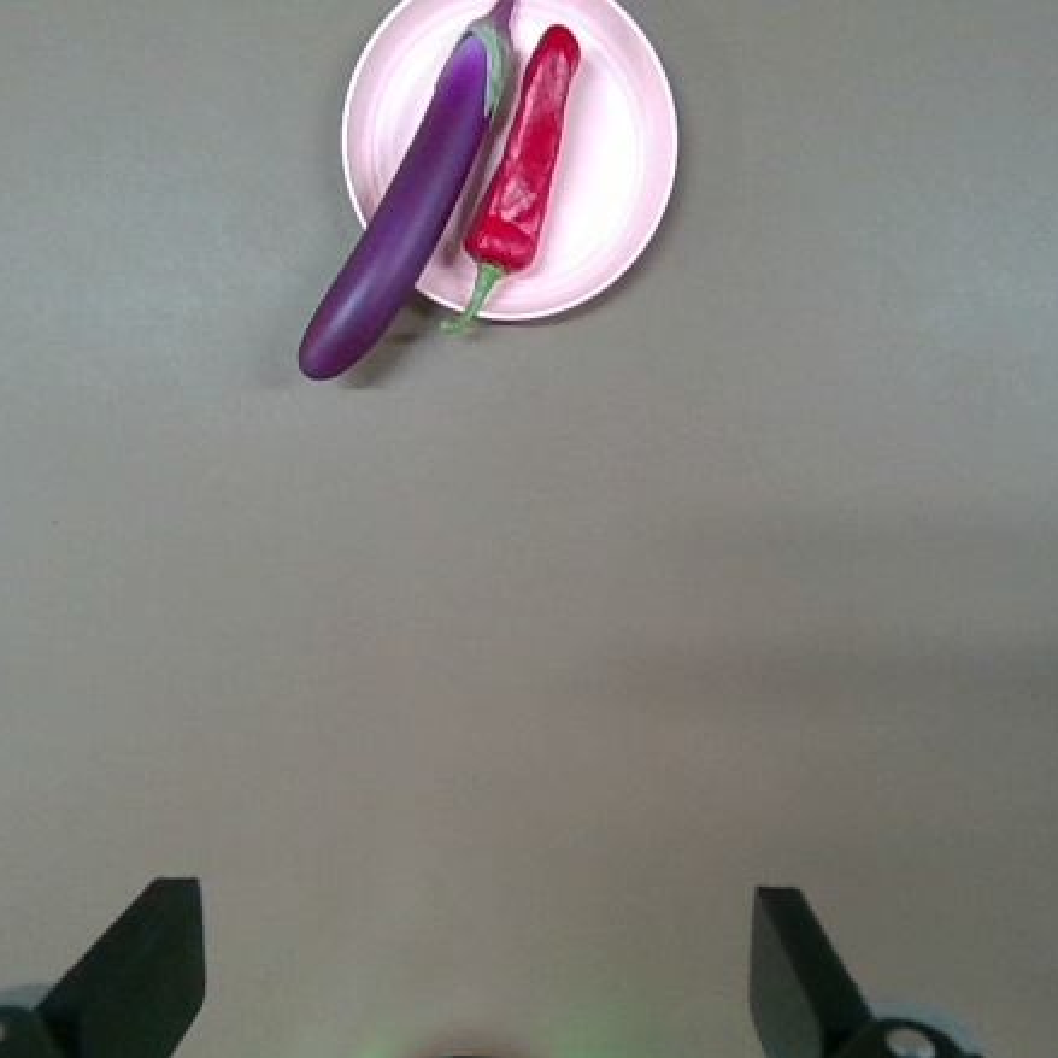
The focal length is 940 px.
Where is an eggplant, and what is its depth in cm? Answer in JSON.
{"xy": [372, 287], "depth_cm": 52.9}
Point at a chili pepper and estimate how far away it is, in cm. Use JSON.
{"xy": [512, 215], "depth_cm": 54.2}
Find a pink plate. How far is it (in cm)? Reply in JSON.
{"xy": [618, 157], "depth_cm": 56.8}
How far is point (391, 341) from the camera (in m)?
0.597
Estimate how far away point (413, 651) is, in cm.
64.2
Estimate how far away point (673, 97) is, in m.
0.568
